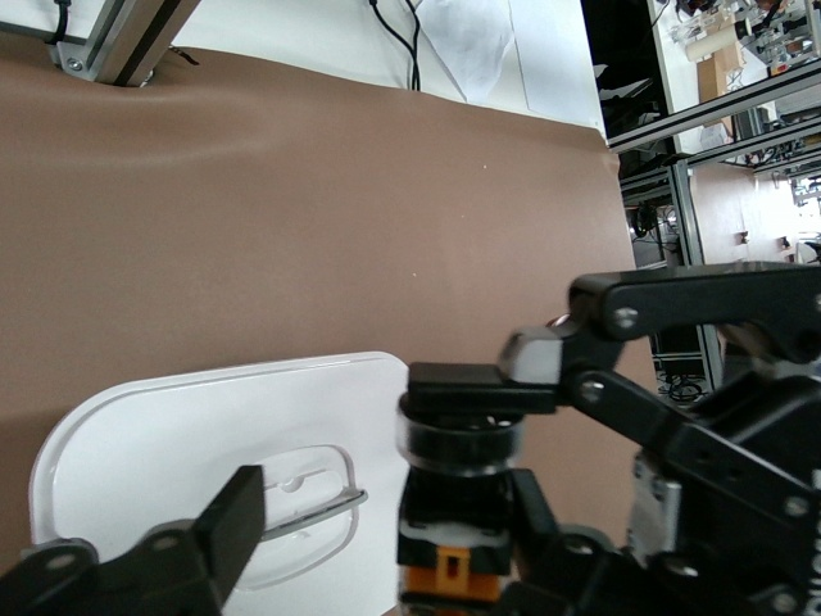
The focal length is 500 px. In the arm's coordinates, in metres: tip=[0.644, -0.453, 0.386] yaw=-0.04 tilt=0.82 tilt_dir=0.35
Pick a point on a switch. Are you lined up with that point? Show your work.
Switch: pixel (459, 507)
Going straight down, the gripper lands at: (383, 501)
Gap right in the image ≈ 0.006 m
Gap up in the image ≈ 0.001 m
Image right, in the arm's axes = (cos(yaw), sin(yaw)) = (cos(-0.04), sin(-0.04)) = (0.999, -0.040)
Image up, in the arm's axes = (-sin(yaw), cos(yaw)) = (0.040, 0.999)
Move = gap right × image right + gap up × image up = 0.006 × (0.999, -0.040) + 0.001 × (0.040, 0.999) = (0.006, 0.001) m
Target = tip + move = (0.644, -0.453) + (0.006, 0.001) = (0.650, -0.452) m
Distance to move = √(0.006² + 0.001²) = 0.006 m
Lined up (within 0.02 m)? 0.006 < 0.02, so yes
